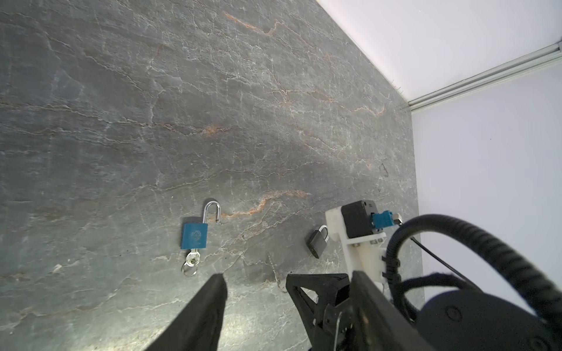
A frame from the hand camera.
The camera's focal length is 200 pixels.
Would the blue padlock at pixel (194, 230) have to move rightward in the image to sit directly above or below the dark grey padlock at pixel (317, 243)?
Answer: yes
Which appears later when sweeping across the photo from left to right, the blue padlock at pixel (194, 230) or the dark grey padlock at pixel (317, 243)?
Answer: the dark grey padlock
